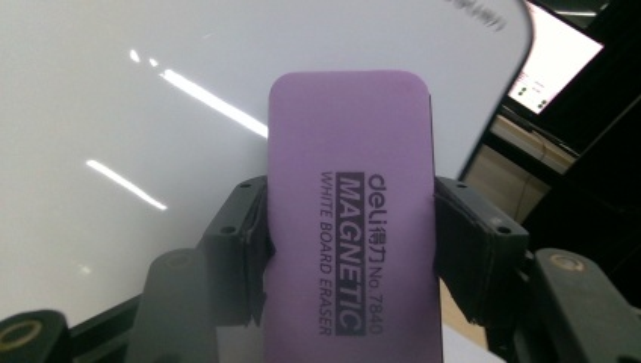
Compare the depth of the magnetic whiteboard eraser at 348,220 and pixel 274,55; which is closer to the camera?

the magnetic whiteboard eraser at 348,220

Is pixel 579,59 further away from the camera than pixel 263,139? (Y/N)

Y

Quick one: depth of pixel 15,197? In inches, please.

4.4 inches

